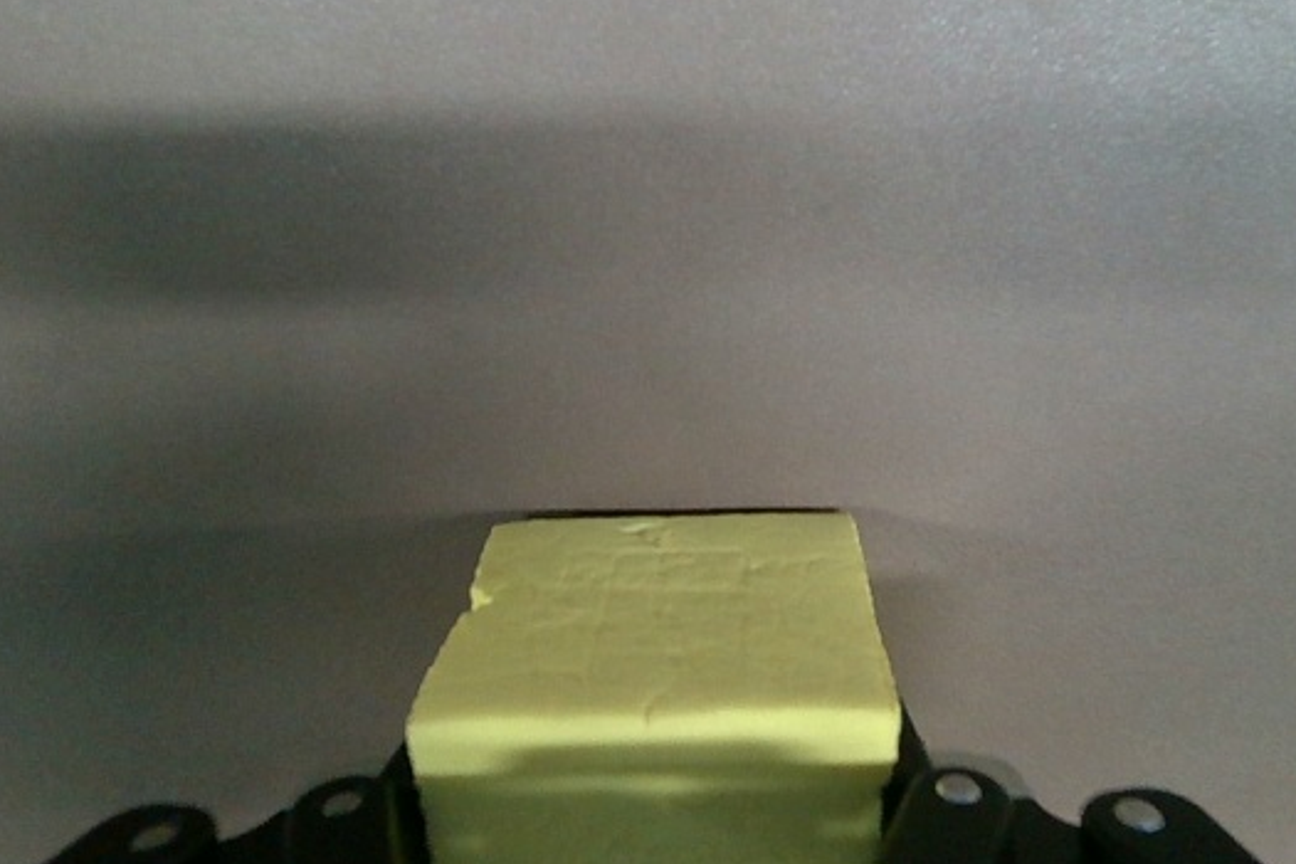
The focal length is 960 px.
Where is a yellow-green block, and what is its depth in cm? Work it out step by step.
Location: (657, 722)
Edge pixels: (411, 723), (897, 723)
Size in the image = 897 - 411 = 486 px
Real size ≈ 5.9 cm
Depth = focal length * real size / size in the image = 960 * 5.9 / 486 = 11.7 cm
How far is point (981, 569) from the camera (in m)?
0.173
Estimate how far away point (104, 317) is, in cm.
16.4
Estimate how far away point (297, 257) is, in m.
0.160
